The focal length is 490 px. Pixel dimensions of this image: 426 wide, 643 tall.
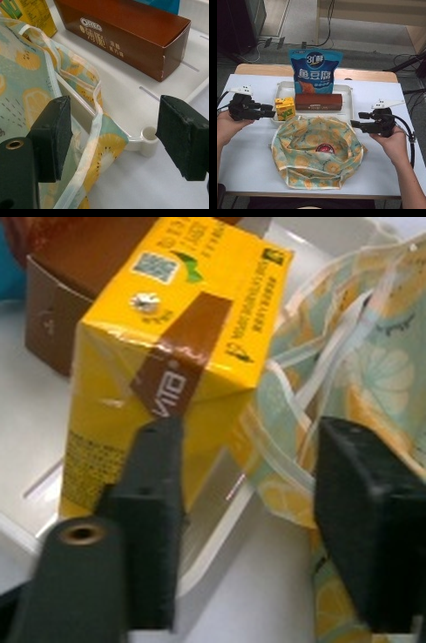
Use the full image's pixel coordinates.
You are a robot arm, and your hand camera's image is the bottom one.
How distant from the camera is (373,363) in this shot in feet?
0.663

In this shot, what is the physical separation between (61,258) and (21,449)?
3.11 inches

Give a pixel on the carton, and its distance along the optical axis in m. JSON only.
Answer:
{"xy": [175, 359], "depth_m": 0.105}

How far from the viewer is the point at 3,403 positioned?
212mm

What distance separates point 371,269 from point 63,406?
203 millimetres

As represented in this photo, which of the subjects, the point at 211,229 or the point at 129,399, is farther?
the point at 211,229

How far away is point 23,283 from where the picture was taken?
24.7cm

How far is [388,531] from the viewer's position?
0.253 ft

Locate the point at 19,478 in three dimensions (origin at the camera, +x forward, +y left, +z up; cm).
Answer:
(19.2, 7.8, -1.9)

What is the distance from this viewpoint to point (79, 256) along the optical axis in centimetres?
19.8

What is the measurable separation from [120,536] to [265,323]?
0.069 meters

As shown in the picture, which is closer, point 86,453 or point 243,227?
point 86,453

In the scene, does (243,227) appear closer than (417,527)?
No

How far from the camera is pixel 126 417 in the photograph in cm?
11.9

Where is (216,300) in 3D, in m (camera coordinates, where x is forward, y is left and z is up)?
(0.119, -0.001, 0.031)

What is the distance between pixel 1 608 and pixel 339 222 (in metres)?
0.351

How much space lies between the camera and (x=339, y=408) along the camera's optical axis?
0.593 feet

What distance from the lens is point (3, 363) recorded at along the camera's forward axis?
0.224 metres
